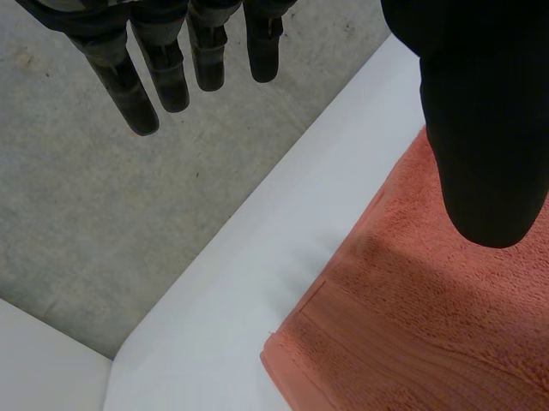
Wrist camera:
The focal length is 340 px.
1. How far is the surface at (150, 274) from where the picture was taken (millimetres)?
614 millimetres
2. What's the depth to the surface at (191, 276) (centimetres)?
57.1 centimetres
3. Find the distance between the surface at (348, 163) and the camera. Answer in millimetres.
410 millimetres
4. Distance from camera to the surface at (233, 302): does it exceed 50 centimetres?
no
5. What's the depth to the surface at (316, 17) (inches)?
25.4 inches
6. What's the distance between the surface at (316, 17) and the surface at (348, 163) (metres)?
0.392 metres
